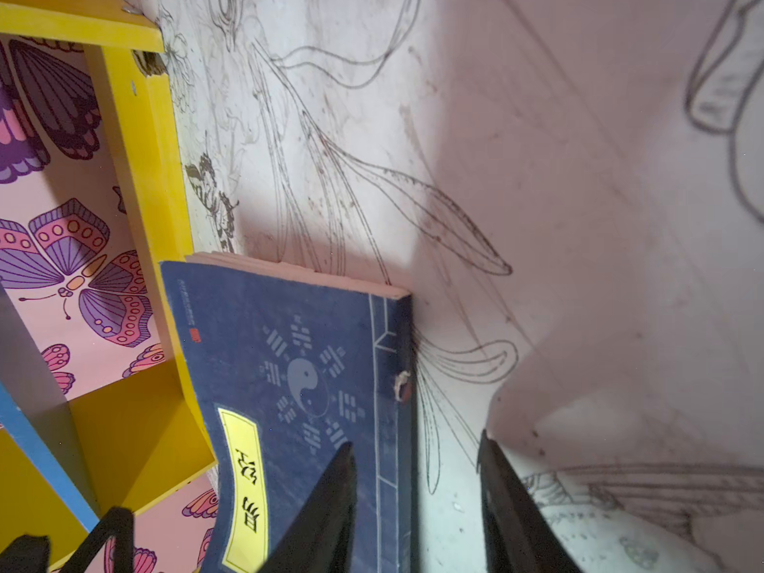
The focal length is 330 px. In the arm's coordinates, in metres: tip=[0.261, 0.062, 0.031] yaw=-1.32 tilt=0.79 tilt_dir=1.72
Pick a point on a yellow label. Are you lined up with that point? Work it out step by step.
Yellow label: pixel (244, 489)
Where the gripper would land if lowered vertically: (460, 415)
Error right in the picture ≈ -0.110 m
Error up in the picture ≈ -0.095 m
Picture right, in the arm's axes = (cos(yaw), sin(yaw)) = (cos(-1.32), sin(-1.32)) = (0.248, -0.969)
Picture up, in the arm's axes = (-sin(yaw), cos(yaw)) = (0.969, 0.248)
Move = error right · picture right + error up · picture up = -0.110 · (0.248, -0.969) + (-0.095) · (0.969, 0.248) = (-0.119, 0.083) m
New position = tip + move = (0.261, 0.062) + (-0.119, 0.083) = (0.142, 0.145) m
Distance to move = √((-0.119)² + 0.083²) = 0.145 m
Lined up (within 0.02 m)? 0.145 ≥ 0.02, so no
